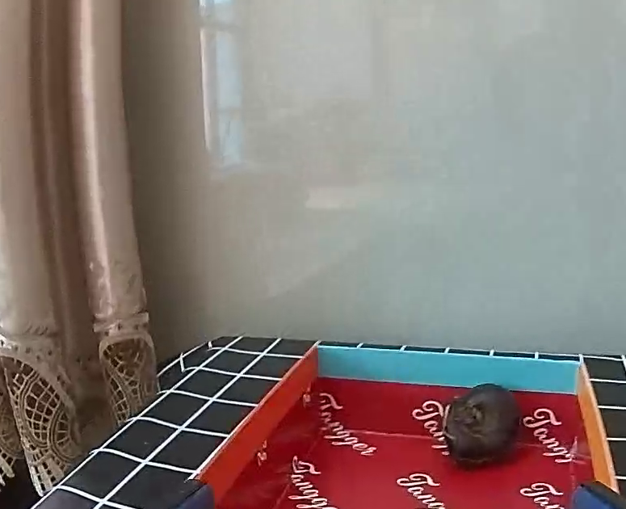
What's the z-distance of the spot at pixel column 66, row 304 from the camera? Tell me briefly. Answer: 57.6 centimetres from the camera.
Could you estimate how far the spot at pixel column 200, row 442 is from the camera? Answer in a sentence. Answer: It's 38.2 centimetres away.
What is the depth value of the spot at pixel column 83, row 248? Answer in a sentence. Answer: It's 58.4 centimetres away.
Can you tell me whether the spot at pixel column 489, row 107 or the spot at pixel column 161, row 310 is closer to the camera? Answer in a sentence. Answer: The spot at pixel column 489, row 107 is nearer the lens.
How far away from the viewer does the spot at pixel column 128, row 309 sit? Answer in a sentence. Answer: I'd say 59.2 centimetres.
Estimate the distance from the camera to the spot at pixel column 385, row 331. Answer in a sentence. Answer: Its depth is about 58.9 centimetres.
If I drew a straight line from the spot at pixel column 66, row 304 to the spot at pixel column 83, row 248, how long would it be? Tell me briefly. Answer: Around 5.9 centimetres.
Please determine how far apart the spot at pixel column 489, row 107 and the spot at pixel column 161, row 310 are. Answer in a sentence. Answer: It comes to 41.1 centimetres.
